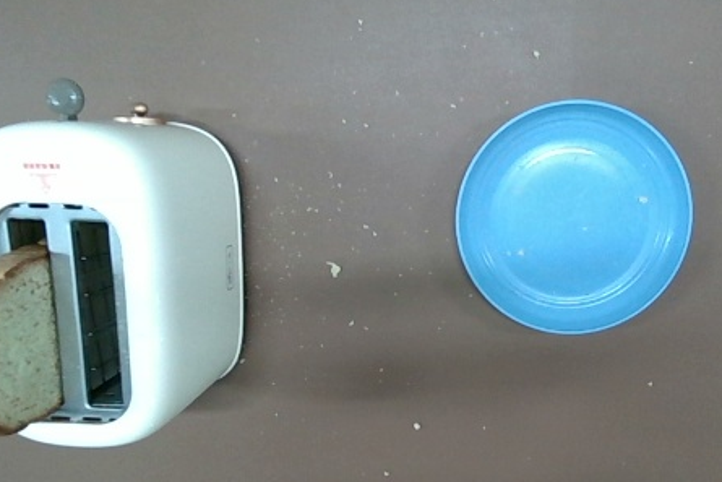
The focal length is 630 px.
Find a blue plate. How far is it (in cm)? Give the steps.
Location: (573, 202)
Edge pixels: (456, 217), (691, 217)
Span in the image = 691 - 456 = 235 px
True span ≈ 19.8 cm
Depth = focal length · true span / span in the image = 630 · 19.8 / 235 = 53.1 cm
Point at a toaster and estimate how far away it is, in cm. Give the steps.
Location: (130, 200)
Edge pixels: (93, 122), (122, 444)
Span in the image = √((122 - 93)² + (444 - 122)²) = 323 px
True span ≈ 21.5 cm
Depth = focal length · true span / span in the image = 630 · 21.5 / 323 = 41.9 cm
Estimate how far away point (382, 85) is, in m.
0.532
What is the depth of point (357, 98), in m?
0.534
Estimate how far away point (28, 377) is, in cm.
39.3
